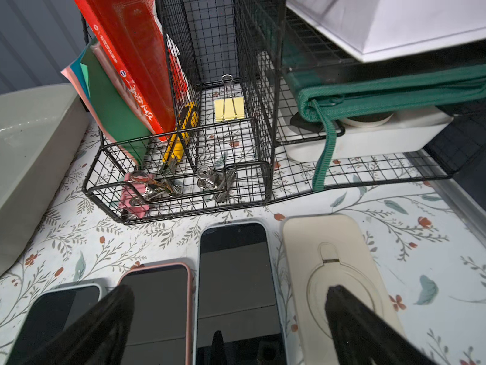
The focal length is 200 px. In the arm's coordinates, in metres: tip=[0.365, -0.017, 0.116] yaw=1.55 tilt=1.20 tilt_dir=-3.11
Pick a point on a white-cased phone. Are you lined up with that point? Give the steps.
White-cased phone: pixel (236, 277)
Spot straight below the gripper: (247, 331)
Error right in the picture ≈ -0.009 m
Error up in the picture ≈ 0.040 m
Picture right, in the arm's axes = (cos(yaw), sin(yaw)) = (cos(1.55), sin(1.55)) = (0.021, 1.000)
Picture up, in the arm's axes = (-sin(yaw), cos(yaw)) = (-1.000, 0.021)
Move = error right × picture right + error up × picture up = -0.009 × (0.021, 1.000) + 0.040 × (-1.000, 0.021) = (-0.040, -0.008) m
Goal = tip + move = (0.365, -0.017) + (-0.040, -0.008) = (0.325, -0.025) m
Distance to move = √((-0.040)² + (-0.008)²) = 0.041 m
Lined up (within 0.02 m)? 0.041 ≥ 0.02, so no
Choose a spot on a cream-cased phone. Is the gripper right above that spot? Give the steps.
Cream-cased phone: pixel (321, 252)
Spot straight below the gripper: (247, 331)
Error right in the picture ≈ 0.076 m
Error up in the picture ≈ 0.061 m
Picture right, in the arm's axes = (cos(yaw), sin(yaw)) = (cos(1.55), sin(1.55)) = (0.021, 1.000)
Picture up, in the arm's axes = (-sin(yaw), cos(yaw)) = (-1.000, 0.021)
Move = error right × picture right + error up × picture up = 0.076 × (0.021, 1.000) + 0.061 × (-1.000, 0.021) = (-0.059, 0.077) m
Goal = tip + move = (0.365, -0.017) + (-0.059, 0.077) = (0.306, 0.060) m
Distance to move = √((-0.059)² + 0.077²) = 0.097 m
Lined up (within 0.02 m)? 0.097 ≥ 0.02, so no
